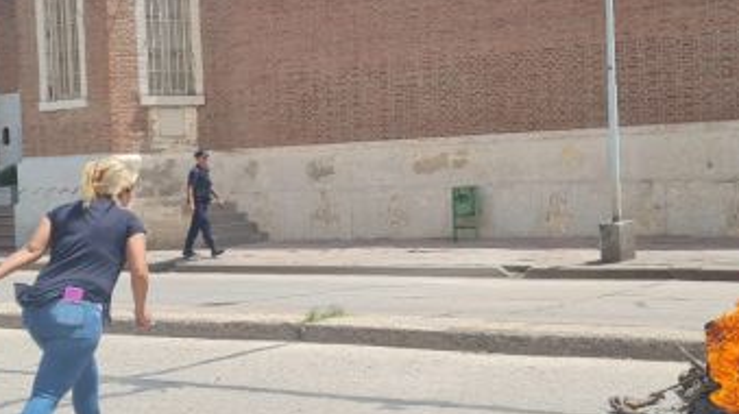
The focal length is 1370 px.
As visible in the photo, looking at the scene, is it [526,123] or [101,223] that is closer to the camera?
[101,223]

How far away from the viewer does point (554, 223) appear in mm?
21390

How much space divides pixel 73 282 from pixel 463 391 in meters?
3.13

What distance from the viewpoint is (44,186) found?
2447cm

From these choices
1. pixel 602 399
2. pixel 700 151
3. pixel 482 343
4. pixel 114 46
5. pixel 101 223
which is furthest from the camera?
pixel 114 46

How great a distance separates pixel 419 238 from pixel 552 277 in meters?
6.14

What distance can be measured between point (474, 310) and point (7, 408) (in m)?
5.44

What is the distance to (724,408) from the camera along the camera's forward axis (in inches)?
263

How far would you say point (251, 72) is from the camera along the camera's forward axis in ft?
80.6

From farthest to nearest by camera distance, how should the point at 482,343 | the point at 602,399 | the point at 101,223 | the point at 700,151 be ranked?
the point at 700,151
the point at 482,343
the point at 602,399
the point at 101,223

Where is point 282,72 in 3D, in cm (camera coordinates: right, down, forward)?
(-154, -236, 2418)

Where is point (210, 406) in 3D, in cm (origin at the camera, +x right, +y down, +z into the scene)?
(-96, 120, 824)

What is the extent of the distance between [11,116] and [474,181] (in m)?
10.4

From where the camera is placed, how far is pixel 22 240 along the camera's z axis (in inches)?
983

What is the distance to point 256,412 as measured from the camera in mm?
7983

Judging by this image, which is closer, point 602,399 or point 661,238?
point 602,399

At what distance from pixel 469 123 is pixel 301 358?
12.5 m

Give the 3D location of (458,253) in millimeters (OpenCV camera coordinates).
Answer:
(1296, 680, 19768)

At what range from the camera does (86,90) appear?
23978mm

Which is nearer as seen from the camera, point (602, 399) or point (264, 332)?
point (602, 399)

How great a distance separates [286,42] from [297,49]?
0.29 meters

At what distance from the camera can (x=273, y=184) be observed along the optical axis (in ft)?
79.9

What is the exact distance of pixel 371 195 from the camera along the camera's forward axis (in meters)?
23.3
